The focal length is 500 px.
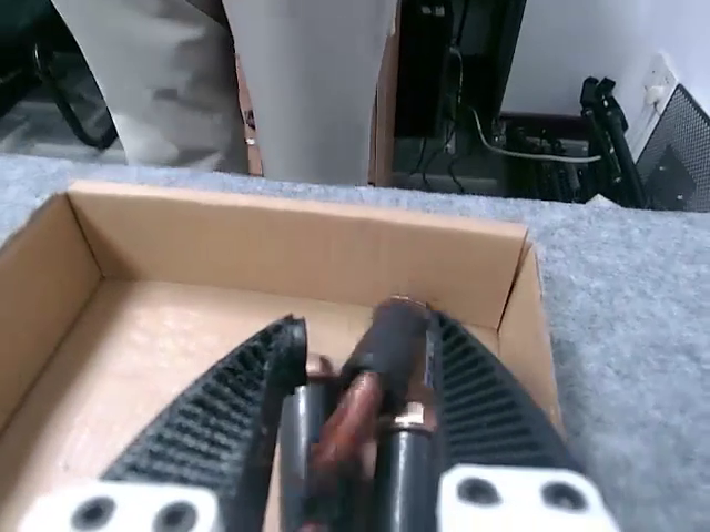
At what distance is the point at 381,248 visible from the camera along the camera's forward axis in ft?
0.54

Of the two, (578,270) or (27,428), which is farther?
(578,270)

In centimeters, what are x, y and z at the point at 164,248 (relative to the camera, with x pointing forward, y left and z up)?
(18.1, 6.6, 0.3)

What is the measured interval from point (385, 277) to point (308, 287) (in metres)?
0.03

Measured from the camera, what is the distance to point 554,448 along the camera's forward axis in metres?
0.09

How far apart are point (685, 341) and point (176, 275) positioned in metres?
0.18

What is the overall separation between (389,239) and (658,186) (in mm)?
1064

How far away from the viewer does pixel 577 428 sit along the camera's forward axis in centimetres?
15.0

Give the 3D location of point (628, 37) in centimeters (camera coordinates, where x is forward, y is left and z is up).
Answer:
(118.4, -65.8, 52.0)

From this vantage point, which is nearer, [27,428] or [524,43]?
[27,428]

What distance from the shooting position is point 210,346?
0.17m

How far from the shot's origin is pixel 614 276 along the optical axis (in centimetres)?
18.9

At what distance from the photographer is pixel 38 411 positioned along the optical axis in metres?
0.16

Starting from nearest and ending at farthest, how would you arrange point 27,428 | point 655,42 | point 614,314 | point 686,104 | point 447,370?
point 447,370 → point 27,428 → point 614,314 → point 686,104 → point 655,42

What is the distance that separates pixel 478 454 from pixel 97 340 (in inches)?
5.52

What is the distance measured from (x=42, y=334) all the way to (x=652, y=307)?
208 millimetres

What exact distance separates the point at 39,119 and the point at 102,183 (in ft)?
3.86

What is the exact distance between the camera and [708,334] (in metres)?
0.17

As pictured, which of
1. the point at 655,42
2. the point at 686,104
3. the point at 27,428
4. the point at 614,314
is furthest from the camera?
the point at 655,42

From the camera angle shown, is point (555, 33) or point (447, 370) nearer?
point (447, 370)

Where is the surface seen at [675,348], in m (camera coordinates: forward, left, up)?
(0.167, -0.108, -0.030)

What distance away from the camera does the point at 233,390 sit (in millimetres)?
99

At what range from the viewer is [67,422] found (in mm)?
154
